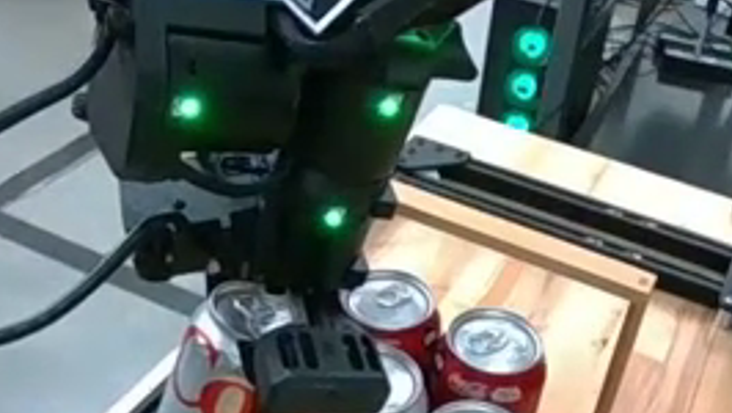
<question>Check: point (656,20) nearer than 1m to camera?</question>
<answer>Nope.</answer>
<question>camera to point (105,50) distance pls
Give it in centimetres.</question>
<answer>34.6cm.</answer>
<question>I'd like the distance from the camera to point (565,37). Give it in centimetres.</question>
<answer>197.0cm.</answer>
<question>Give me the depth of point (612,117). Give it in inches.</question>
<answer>100.5in.</answer>
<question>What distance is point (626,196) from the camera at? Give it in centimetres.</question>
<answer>83.6cm.</answer>
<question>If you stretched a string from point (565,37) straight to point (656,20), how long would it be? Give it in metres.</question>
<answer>0.835m.</answer>
